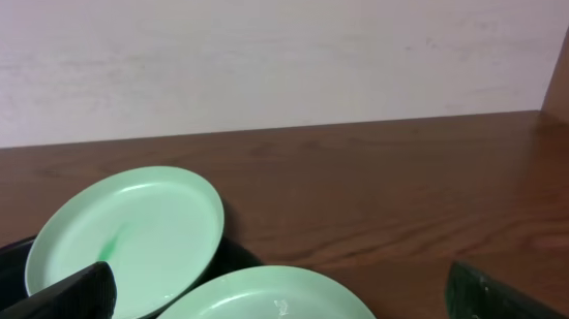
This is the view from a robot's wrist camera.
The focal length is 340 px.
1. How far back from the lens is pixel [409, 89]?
61.6 cm
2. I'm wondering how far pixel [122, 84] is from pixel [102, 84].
3.3 cm
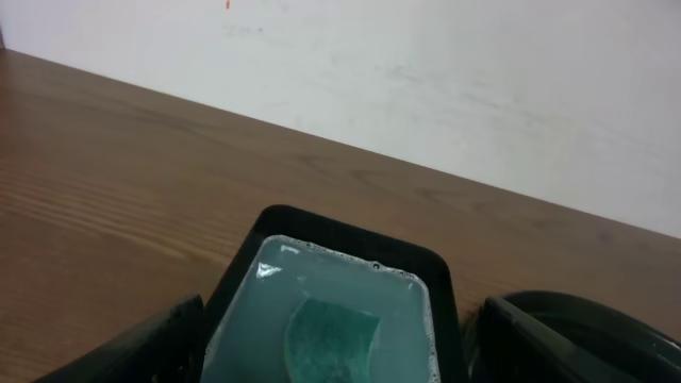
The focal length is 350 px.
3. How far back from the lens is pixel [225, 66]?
57.3 cm
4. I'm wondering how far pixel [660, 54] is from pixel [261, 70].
62.8 cm
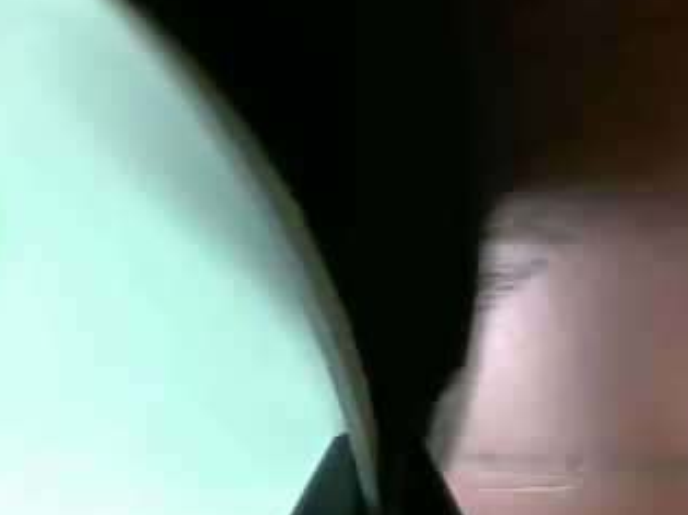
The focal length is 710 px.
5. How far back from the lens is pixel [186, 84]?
11.3 cm
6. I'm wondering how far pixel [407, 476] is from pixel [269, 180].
5.8 cm
